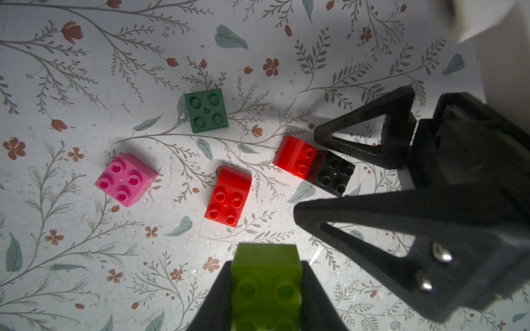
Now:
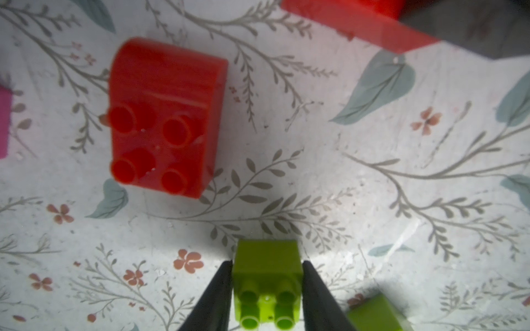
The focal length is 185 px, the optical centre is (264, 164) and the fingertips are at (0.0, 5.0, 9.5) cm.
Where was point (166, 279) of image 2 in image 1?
[195, 276]
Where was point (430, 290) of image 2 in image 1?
[329, 287]
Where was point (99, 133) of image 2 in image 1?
[190, 195]
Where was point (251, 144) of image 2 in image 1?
[254, 207]
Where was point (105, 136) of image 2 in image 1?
[192, 197]
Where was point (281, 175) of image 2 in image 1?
[265, 221]
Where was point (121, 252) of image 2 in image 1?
[175, 257]
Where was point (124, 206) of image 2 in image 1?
[188, 230]
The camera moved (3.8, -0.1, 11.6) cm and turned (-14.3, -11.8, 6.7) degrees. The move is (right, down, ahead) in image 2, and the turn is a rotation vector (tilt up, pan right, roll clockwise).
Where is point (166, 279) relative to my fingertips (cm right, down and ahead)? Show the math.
Same point in image 1: (195, 276)
Lens distortion: small
With the camera's turn undone = (195, 276) rotated by (14.3, 11.8, -6.7) degrees = (250, 221)
Parallax in x = 250 - 166 = 84 px
Pixels from centre = 250 - 264 = -14 px
Depth = (focal length × move right - pixels from centre × move ahead) / parallax = (185 × 3.8 - (-14) × 11.6) / 84 = (703 - (-162.4)) / 84 = 865.4 / 84 = 10.3 cm
Right of the camera ≈ -5.5 cm
Down from the camera ≈ 6.0 cm
Offset = (right, down, depth) - fingertips = (-5.5, 6.0, 10.3) - (0.0, 5.0, 9.5) = (-5.5, 1.0, 0.8) cm
Between the fingers? no
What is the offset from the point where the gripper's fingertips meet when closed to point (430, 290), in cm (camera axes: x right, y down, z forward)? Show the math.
Same point in image 1: (329, 287)
Lens distortion: small, but non-square pixels can throw off triangulation
Depth by eye ≈ 10.8 cm
Right of the camera ≈ 9.7 cm
Down from the camera ≈ 6.9 cm
Offset = (right, down, depth) - fingertips = (9.7, 6.9, 10.8) - (0.0, 5.0, 9.5) = (9.7, 1.9, 1.3) cm
Between the fingers? no
